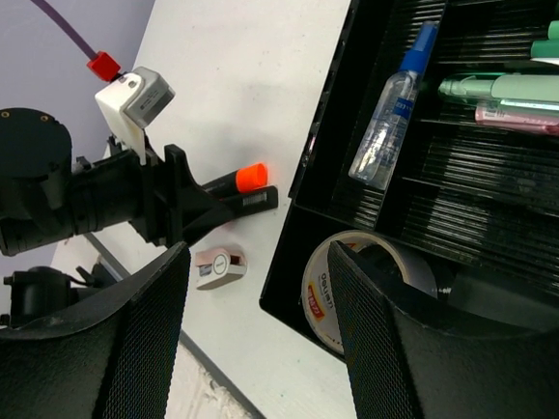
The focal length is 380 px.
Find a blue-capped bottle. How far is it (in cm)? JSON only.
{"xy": [376, 157], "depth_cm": 28.7}
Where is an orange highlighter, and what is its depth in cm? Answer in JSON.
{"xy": [247, 180], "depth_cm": 39.9}
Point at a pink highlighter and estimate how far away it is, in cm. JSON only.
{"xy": [488, 115], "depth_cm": 24.9}
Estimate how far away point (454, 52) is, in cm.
27.8
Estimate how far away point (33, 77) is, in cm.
66.3
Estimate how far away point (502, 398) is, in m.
0.047
